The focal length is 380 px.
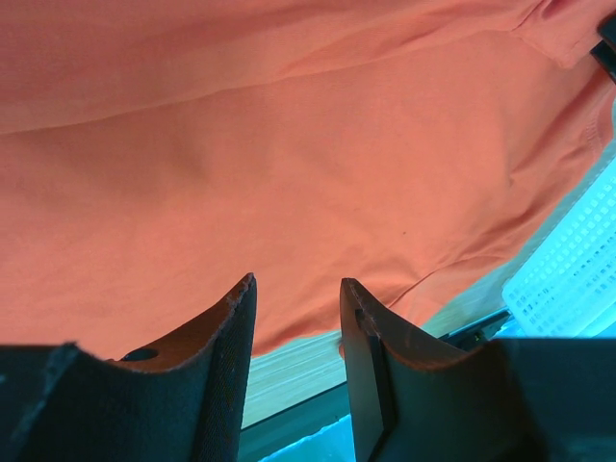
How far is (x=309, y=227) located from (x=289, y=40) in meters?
0.113

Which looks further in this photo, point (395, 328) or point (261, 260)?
point (261, 260)

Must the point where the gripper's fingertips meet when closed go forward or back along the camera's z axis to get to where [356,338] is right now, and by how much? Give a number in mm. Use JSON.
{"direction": "back", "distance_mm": 51}

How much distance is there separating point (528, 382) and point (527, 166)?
335 mm

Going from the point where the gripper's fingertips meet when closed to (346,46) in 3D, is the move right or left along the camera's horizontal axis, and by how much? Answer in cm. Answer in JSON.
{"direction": "right", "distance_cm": 1.9}

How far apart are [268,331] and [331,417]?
292 millimetres

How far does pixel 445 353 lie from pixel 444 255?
29.7cm

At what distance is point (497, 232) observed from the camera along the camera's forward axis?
0.366 metres

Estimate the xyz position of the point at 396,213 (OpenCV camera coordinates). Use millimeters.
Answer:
(62, -14, 269)

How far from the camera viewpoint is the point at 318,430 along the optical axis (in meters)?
0.518

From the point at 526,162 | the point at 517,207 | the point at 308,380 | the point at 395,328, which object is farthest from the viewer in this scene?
the point at 308,380

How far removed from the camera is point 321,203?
0.728ft

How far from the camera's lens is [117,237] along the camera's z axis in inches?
6.58

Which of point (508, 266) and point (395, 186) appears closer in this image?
point (395, 186)

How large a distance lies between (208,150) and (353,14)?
8.0 centimetres

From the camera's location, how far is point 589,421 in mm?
30

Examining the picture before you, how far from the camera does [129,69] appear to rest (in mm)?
124

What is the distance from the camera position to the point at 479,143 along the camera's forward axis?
26.4 cm

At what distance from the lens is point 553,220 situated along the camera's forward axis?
447 millimetres

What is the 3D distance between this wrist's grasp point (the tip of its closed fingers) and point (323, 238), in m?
0.098

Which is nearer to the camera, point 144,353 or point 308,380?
point 144,353

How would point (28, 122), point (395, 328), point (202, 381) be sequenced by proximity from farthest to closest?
point (28, 122) → point (395, 328) → point (202, 381)

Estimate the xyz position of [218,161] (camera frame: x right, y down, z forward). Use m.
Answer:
(-0.040, -0.032, 0.168)

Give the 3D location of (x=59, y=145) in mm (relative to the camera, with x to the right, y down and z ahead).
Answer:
(-88, -31, 131)

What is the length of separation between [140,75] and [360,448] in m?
0.132

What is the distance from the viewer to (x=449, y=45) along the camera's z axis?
19.1 cm

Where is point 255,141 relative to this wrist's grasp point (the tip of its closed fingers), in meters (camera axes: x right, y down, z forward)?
(-0.021, -0.060, 0.022)
